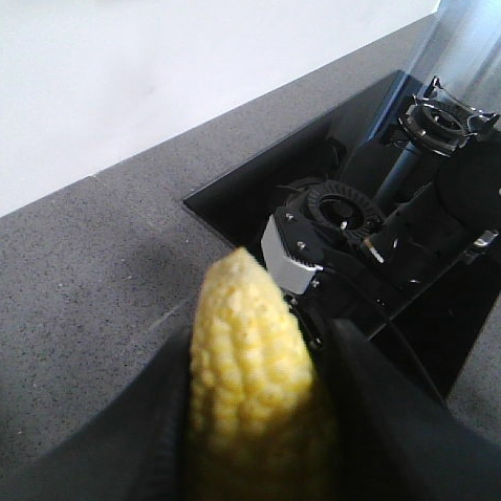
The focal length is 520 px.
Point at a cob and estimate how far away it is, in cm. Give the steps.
Position in the image: (262, 435)
Opposite edges: (191, 374), (316, 374)
Apparent size = 316 - 191 = 125 px
True size ≈ 2.2 cm
Distance from the camera = focal length * true size / apparent size = 520 * 2.2 / 125 = 9.2 cm
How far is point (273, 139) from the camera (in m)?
0.845
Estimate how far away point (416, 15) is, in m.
1.389
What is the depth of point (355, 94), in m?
1.031
